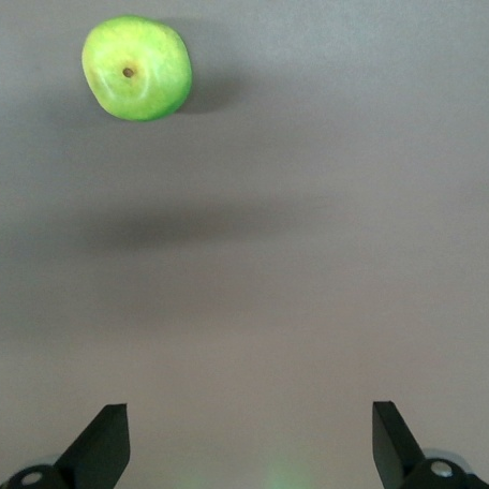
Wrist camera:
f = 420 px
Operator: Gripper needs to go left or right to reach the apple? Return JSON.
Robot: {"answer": "left"}
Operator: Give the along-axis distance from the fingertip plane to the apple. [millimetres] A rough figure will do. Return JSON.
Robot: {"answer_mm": 169}
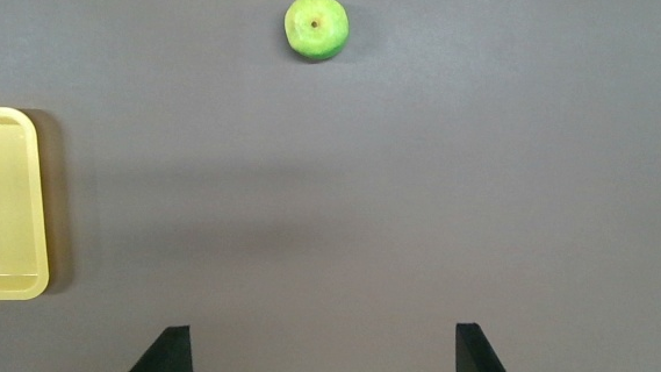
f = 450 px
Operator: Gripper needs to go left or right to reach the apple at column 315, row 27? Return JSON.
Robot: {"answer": "left"}
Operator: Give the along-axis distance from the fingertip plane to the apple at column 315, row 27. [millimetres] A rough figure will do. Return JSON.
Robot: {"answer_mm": 405}
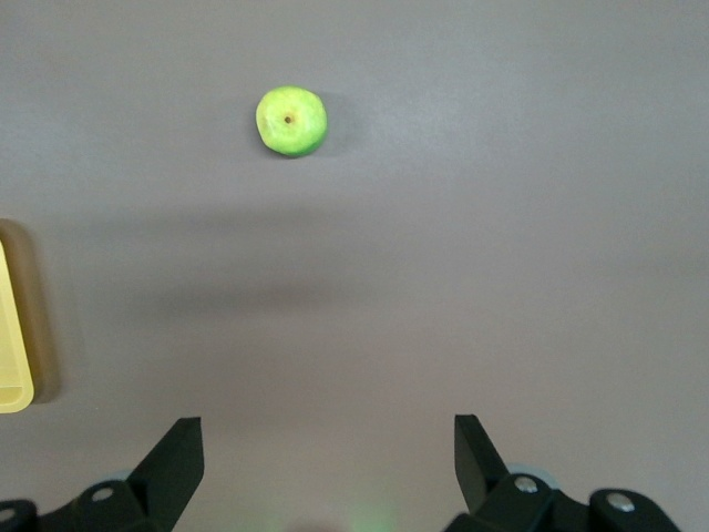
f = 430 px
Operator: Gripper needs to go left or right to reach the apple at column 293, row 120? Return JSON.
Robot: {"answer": "left"}
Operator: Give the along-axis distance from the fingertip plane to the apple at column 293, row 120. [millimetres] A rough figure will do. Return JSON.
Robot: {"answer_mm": 333}
